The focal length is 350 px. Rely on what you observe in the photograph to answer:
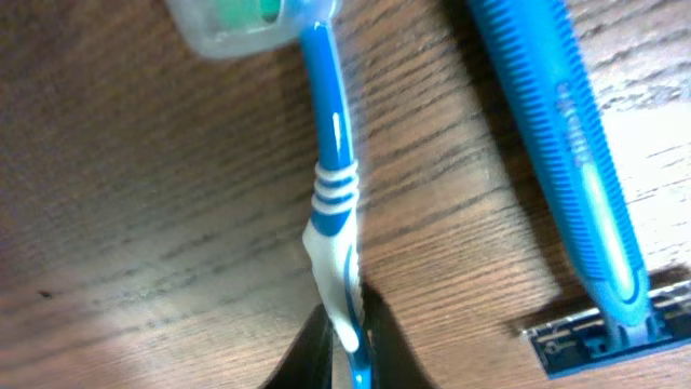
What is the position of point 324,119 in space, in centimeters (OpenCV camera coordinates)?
(-0.3, -1.4, 6.8)

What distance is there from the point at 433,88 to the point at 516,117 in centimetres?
1.6

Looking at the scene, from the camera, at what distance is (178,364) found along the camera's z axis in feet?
0.379

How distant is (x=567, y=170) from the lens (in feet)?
0.204

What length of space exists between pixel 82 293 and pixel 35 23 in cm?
7.4

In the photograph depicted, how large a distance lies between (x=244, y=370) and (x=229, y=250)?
0.049m

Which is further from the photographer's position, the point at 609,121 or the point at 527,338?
the point at 527,338

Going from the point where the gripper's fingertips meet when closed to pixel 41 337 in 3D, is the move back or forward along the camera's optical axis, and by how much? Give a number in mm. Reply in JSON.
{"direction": "forward", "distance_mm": 20}

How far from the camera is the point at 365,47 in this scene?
6.6 cm

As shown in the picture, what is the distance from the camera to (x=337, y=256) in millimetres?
81

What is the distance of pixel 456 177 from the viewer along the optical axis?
0.077 metres

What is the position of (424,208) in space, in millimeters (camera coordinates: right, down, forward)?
(19, 3, 81)

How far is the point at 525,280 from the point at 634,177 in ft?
0.110

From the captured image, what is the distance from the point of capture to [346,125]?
0.069m

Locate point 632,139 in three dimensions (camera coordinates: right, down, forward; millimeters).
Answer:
(58, -11, 70)

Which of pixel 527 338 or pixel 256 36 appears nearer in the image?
pixel 256 36

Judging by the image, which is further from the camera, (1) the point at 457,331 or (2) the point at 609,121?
(1) the point at 457,331

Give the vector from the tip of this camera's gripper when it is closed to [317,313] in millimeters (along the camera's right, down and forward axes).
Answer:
(-6, -6, -11)

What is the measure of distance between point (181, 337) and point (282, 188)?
0.065 metres

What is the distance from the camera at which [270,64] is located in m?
0.068

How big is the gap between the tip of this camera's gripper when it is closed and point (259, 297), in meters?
0.024

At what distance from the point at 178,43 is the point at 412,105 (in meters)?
0.047

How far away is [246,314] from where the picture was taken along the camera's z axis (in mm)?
102

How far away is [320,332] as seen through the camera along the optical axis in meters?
0.075

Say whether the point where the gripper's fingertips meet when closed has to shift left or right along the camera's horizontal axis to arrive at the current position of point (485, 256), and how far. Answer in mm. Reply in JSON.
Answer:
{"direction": "right", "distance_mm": 36}
